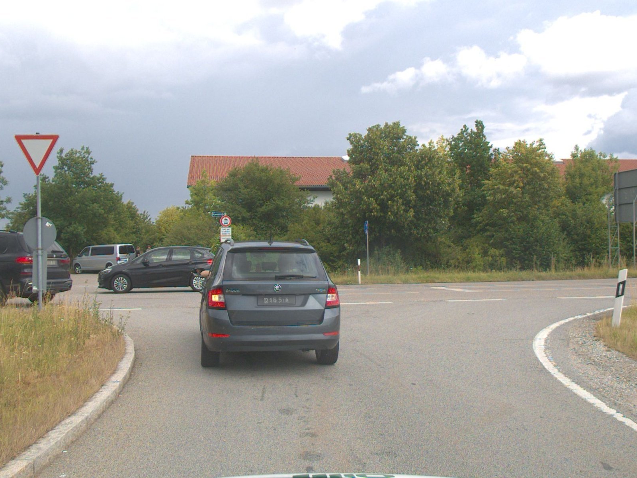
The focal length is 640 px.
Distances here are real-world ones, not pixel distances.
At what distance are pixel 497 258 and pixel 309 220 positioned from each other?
478 inches

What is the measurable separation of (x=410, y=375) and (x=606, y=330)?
4.43 metres

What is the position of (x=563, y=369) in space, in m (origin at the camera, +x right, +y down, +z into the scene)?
(2.91, 1.48, 7.71)

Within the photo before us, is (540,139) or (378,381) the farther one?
(540,139)

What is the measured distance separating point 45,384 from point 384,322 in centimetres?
701

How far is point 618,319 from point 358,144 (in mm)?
27129

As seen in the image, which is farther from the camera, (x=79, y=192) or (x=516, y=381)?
(x=79, y=192)

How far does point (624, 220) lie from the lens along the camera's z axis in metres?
32.0

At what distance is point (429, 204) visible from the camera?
36081 millimetres

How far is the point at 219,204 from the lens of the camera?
4100cm

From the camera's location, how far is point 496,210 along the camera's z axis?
128 ft

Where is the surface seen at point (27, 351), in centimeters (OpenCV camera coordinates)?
(-345, 127, 758)

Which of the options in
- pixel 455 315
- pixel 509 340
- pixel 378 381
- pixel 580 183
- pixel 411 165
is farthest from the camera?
pixel 580 183

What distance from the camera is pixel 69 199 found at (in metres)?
47.0

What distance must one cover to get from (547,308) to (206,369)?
29.8 feet

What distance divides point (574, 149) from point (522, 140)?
8.22 meters

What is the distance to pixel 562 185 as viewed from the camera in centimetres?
4172

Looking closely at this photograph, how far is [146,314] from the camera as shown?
13.4 m

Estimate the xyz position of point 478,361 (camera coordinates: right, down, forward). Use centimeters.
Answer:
(202, 147, 816)

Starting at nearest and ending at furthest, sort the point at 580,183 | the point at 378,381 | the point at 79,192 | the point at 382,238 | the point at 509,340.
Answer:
the point at 378,381 → the point at 509,340 → the point at 382,238 → the point at 580,183 → the point at 79,192

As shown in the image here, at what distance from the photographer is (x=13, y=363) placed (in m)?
6.46

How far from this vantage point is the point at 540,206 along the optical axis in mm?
38917

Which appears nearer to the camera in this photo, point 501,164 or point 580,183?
point 501,164
